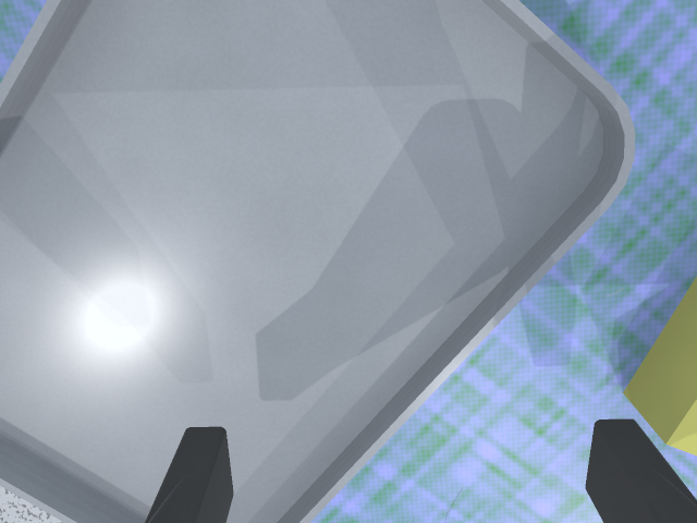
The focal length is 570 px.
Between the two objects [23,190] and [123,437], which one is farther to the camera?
[123,437]

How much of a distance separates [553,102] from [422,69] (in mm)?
32

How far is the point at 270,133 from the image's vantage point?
13.7 centimetres

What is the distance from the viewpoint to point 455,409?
16.3cm

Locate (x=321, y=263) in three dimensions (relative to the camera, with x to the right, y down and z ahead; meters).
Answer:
(-0.007, 0.000, 0.147)

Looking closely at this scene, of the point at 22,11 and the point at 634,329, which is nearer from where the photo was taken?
the point at 22,11

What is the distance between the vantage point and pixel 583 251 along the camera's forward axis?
0.485ft

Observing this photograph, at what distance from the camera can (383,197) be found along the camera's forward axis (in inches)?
5.55

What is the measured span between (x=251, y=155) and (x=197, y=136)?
1.3 centimetres

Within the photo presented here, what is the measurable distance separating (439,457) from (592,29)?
12.1cm

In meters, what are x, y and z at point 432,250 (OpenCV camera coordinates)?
(0.021, -0.003, 0.145)

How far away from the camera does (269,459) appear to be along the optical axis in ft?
0.543

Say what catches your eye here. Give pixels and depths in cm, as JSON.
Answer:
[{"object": "tray", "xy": [271, 230], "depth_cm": 14.4}]

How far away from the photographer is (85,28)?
0.130m

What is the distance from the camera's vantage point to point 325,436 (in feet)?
0.534

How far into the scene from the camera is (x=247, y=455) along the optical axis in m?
0.165
